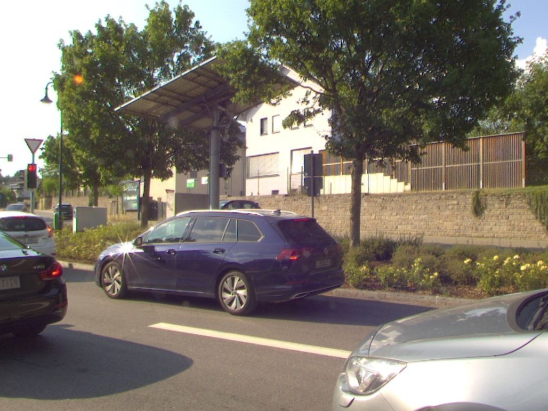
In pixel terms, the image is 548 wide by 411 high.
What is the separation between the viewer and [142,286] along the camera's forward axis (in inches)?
337

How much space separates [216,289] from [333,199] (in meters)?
22.9

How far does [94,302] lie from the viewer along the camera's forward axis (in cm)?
860

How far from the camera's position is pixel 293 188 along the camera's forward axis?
3983 centimetres

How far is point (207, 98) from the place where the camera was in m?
14.9

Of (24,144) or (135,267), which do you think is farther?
(24,144)

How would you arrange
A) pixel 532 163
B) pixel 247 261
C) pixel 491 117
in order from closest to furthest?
1. pixel 247 261
2. pixel 491 117
3. pixel 532 163

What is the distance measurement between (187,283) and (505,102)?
21.4 feet

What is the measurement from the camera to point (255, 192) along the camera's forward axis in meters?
43.6

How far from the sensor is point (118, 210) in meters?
47.3

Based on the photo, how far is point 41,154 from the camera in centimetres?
2919

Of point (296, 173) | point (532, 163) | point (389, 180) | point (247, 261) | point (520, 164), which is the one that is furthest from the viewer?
point (296, 173)

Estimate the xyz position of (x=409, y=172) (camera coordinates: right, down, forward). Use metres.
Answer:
(7.75, -1.77, 29.57)

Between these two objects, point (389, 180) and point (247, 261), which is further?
point (389, 180)

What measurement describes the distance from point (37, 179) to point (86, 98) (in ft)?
30.9

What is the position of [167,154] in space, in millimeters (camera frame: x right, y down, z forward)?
(-3615, -1651, 17880)

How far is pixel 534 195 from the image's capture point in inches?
836

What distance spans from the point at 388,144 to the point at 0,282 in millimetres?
10493

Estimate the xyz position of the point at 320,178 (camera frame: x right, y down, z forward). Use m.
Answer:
(1.27, -0.70, 14.24)

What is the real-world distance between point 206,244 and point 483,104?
6425mm

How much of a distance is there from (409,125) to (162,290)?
577cm

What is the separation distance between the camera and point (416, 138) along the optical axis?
10510 mm

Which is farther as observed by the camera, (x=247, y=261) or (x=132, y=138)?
(x=132, y=138)
